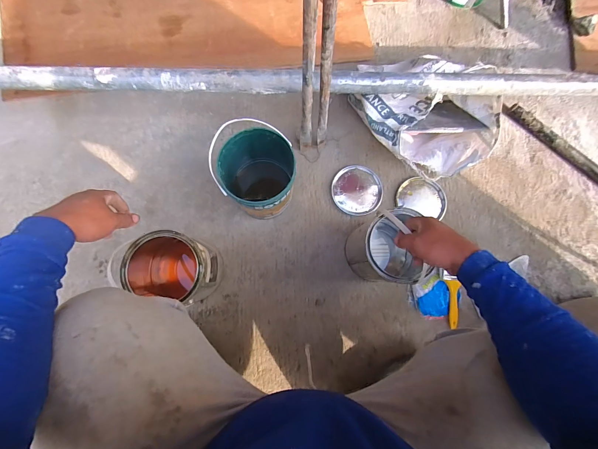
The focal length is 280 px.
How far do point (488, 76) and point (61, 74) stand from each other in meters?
0.951

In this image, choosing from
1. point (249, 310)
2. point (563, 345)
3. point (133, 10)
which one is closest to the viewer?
point (563, 345)

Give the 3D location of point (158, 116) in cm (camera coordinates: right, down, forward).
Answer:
(-41.6, -31.9, 82.8)

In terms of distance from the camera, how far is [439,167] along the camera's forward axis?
2.623ft

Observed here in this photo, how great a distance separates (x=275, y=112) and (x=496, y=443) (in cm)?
83.6

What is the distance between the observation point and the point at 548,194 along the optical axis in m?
0.840

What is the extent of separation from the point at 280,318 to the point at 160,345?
44.2 centimetres

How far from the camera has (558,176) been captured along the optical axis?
0.847 m

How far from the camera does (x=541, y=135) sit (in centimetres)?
83.2

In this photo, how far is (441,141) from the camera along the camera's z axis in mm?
837

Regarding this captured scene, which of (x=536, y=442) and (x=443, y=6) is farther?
(x=443, y=6)

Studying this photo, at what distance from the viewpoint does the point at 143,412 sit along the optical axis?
1.010ft

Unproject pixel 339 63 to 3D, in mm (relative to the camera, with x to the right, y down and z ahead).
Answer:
(125, -492, 859)

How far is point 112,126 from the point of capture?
2.671 feet

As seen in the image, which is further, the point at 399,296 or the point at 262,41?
the point at 262,41

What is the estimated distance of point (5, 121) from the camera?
2.654 ft

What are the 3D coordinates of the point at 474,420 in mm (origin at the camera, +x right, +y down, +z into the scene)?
(221, 247, 353)

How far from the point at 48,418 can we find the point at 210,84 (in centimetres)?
62.3

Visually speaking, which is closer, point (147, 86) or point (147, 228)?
point (147, 86)

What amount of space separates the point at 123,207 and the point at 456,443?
1.983 ft

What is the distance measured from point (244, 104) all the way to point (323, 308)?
643mm

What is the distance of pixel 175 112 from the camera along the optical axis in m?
0.836

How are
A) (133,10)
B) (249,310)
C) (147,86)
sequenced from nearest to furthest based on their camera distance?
(147,86) → (249,310) → (133,10)
